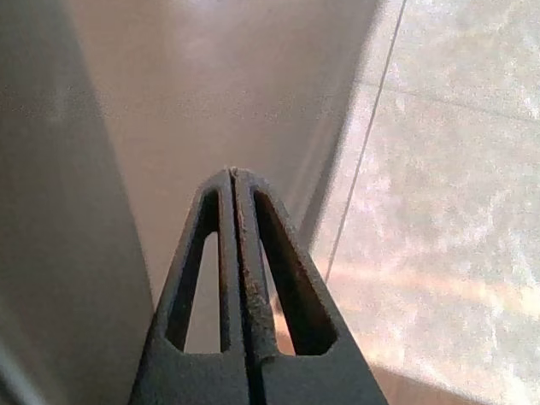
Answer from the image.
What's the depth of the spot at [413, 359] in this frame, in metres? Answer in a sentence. The depth is 0.802 metres.
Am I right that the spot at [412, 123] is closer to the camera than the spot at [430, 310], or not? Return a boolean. false
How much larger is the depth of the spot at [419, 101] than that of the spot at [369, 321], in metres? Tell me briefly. About 0.335 metres further away.
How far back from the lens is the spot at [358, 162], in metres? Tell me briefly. Maybe 1.031 metres.
